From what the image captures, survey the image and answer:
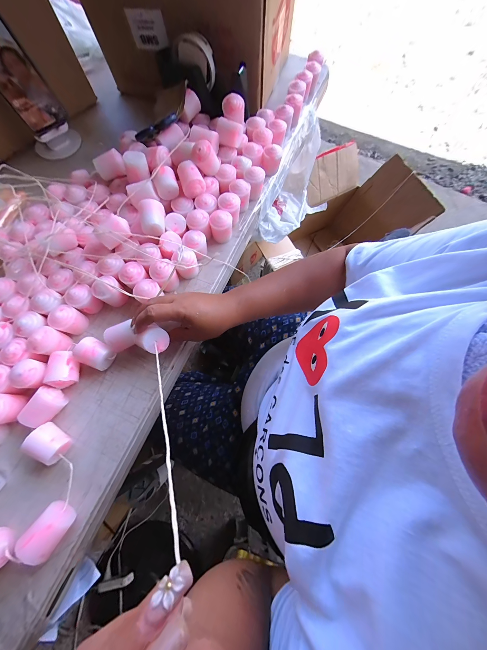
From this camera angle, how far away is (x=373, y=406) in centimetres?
16.2

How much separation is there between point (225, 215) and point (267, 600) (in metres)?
0.483

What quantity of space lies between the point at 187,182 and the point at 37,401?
37.5 cm

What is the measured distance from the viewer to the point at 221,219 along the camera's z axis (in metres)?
0.367

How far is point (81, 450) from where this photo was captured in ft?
0.984

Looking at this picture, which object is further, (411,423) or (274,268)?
(274,268)

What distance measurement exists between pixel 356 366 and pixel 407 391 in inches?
1.32

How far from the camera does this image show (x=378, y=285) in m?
0.234

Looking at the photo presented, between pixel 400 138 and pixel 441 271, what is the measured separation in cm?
244.1

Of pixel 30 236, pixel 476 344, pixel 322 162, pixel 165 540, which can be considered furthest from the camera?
pixel 165 540

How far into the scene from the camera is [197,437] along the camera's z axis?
0.431 m

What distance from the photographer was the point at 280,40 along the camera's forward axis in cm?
46.7

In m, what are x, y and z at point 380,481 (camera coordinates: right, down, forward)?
(0.093, 0.106, 0.154)

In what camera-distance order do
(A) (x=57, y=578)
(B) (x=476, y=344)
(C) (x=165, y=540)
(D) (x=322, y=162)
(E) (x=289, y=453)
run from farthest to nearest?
(C) (x=165, y=540) > (D) (x=322, y=162) > (A) (x=57, y=578) > (E) (x=289, y=453) > (B) (x=476, y=344)

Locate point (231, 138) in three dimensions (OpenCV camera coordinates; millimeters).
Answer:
(-21, -331, 401)

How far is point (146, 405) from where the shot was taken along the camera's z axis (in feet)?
1.062

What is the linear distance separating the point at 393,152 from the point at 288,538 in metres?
2.077

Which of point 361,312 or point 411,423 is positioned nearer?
point 411,423

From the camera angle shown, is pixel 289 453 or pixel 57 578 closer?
pixel 289 453

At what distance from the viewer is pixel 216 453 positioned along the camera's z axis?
0.407m

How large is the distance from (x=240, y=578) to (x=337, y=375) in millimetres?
238

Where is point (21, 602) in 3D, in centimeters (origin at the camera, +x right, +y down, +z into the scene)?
(-25.2, 31.5, 25.7)

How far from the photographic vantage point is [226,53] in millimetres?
409
